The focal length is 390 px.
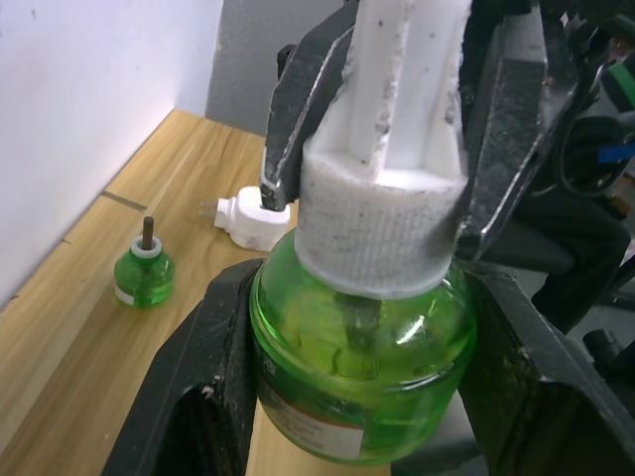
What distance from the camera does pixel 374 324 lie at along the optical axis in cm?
6.2

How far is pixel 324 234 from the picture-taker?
58 mm

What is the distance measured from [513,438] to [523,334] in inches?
0.67

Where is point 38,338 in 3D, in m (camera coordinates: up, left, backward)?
(-0.072, 0.197, -0.275)

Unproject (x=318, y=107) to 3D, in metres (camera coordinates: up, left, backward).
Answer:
(0.023, 0.000, -0.069)

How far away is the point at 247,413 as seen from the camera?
0.226ft

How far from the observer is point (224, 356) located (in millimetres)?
60

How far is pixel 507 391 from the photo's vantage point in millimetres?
62

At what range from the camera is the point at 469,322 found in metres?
0.069

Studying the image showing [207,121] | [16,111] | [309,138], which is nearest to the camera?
[309,138]

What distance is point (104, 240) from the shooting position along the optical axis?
1.147 feet

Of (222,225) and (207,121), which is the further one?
(207,121)

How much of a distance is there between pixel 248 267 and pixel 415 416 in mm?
41

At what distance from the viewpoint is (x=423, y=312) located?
0.064 meters

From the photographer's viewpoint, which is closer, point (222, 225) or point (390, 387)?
point (390, 387)

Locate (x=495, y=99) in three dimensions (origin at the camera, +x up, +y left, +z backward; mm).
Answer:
(24, -31, -67)

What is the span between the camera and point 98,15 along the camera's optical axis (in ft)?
0.980

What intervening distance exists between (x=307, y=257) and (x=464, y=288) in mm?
30

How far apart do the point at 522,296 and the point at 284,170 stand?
0.157 ft

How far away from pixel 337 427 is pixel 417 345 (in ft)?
0.064

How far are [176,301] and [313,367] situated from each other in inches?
11.40

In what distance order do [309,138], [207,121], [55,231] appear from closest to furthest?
[309,138]
[55,231]
[207,121]

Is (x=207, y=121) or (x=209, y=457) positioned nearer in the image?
(x=209, y=457)
